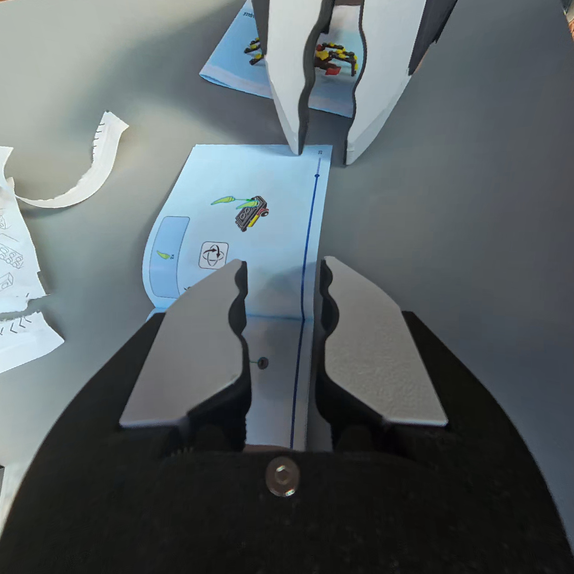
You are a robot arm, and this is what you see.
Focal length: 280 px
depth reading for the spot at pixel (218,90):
221 mm
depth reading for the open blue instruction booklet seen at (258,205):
179 mm
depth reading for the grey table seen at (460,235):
166 mm
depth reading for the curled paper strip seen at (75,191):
215 mm
